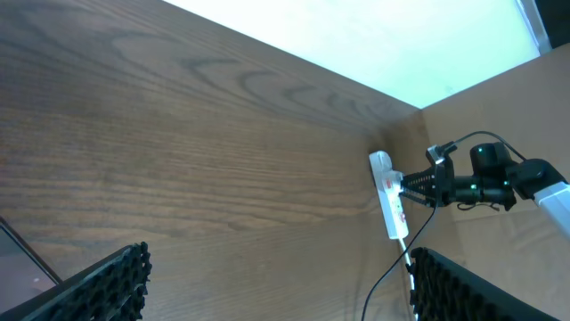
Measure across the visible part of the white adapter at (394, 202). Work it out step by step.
Physical span ~ 20.7 cm
Edges: (381, 151), (404, 237)
Span in pixels = sqrt((404 - 381)**2 + (237 - 151)**2) = 89 px
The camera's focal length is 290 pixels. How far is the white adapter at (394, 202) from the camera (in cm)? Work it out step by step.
Distance from the camera = focal length * physical span / span in pixels = 290 * 20.7 / 89 = 67.4 cm
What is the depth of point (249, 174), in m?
0.451
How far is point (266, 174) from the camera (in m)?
0.476
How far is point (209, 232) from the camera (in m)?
0.378
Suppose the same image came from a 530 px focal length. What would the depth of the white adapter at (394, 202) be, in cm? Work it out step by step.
Distance from the camera = focal length * physical span / span in pixels = 530 * 20.7 / 89 = 123.3 cm
